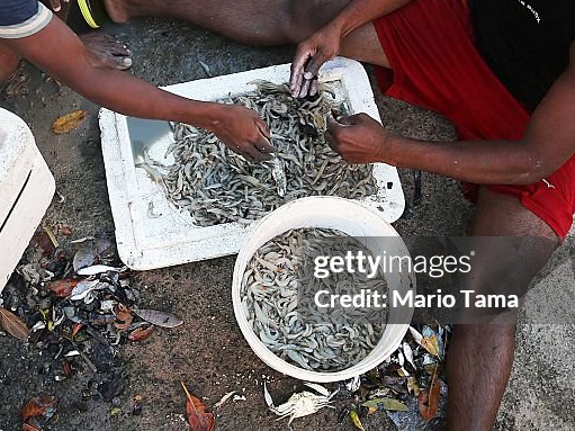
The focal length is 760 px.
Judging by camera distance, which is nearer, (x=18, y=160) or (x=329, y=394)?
(x=18, y=160)

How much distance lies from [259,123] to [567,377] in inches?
63.3

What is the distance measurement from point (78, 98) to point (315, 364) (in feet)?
4.89

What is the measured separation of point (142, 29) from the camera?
11.0ft

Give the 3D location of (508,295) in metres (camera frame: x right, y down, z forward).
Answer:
(0.84, 0.30, 3.11)

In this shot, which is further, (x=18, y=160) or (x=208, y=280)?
(x=208, y=280)

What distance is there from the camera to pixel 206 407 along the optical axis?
9.74 ft

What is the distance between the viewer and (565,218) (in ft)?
9.71

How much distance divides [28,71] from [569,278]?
2.46 metres

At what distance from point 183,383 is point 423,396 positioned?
3.06ft

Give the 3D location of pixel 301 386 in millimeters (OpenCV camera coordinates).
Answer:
(43, 658, 3037)

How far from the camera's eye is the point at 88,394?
291cm

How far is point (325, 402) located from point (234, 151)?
103 centimetres

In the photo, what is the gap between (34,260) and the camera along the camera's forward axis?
2994mm

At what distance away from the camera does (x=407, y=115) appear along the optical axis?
3399 mm

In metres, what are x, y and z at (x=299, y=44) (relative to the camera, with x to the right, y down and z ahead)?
(0.05, -0.69, 3.05)

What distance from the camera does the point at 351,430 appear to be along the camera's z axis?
120 inches

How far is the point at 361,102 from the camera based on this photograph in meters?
3.15

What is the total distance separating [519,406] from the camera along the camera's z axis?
3.18 m

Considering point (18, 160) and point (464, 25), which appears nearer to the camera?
point (18, 160)

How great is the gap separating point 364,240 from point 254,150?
1.85 ft
